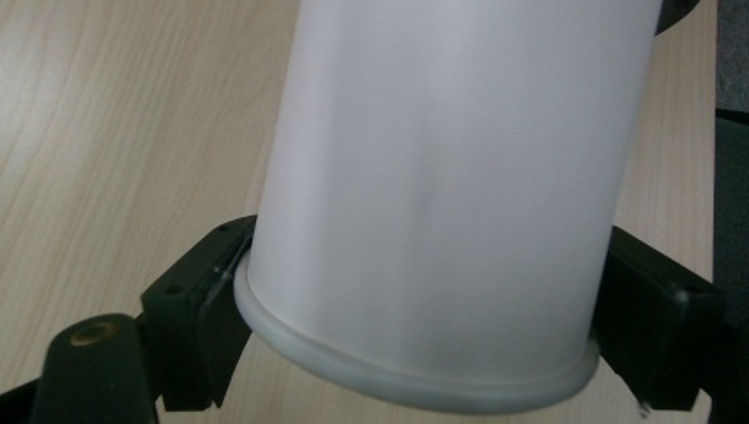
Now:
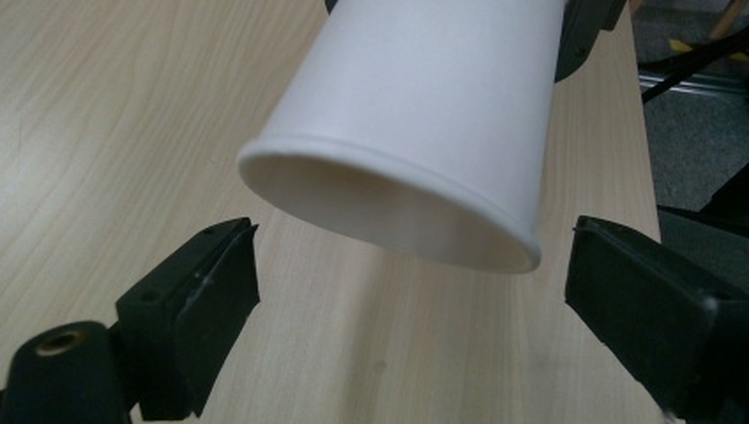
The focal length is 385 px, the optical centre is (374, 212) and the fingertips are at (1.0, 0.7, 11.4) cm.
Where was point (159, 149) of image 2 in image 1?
[132, 71]
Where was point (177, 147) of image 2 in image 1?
[152, 68]
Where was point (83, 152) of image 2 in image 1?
[49, 79]
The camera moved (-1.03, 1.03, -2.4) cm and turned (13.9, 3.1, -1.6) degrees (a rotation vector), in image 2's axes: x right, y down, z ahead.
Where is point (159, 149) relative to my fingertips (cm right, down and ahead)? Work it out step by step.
Same point in image 1: (132, 71)
Lens distortion: small
Without the rotation = (132, 71) rotated by (-13.9, -3.1, 1.6) degrees = (120, 160)
Shift in x = 120 - 159 = -39 px
Pixels from centre = 120 - 374 = -254 px
Depth = (focal length * move right - pixels from centre * move ahead) / shift = (385 * (-1.03) - (-254) * (-2.4)) / (-39) = (-396.55 - 609.6) / (-39) = -1006.15 / (-39) = 25.8 cm
Right of the camera = (x - centre x) * depth / focal length = (159 - 374) * 25.8 / 385 = -14.4 cm
Down from the camera = (y - centre y) * depth / focal length = (149 - 212) * 25.8 / 385 = -4.2 cm
From the fingertips = (right, down, depth) - fingertips = (-14.4, -4.2, 25.8) - (1.0, 0.7, 11.4) = (-15.4, -4.9, 14.4) cm
If I closed now, would that point be between the fingertips? no
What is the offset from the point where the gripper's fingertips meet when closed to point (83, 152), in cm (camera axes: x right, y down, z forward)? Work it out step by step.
Same point in image 1: (49, 79)
Lens distortion: small
Without the rotation = (49, 79) rotated by (-13.9, -3.1, 1.6) degrees = (34, 164)
Shift in x = 34 - 83 = -49 px
Pixels from centre = 34 - 374 = -340 px
Depth = (focal length * move right - pixels from centre * move ahead) / shift = (385 * (-1.03) - (-340) * (-2.4)) / (-49) = (-396.55 - 816) / (-49) = -1212.55 / (-49) = 24.7 cm
Right of the camera ~ -18.9 cm
Down from the camera ~ -3.9 cm
From the fingertips = (right, down, depth) - fingertips = (-18.9, -3.9, 24.7) - (1.0, 0.7, 11.4) = (-19.9, -4.6, 13.3) cm
If I closed now, would that point be between the fingertips? no
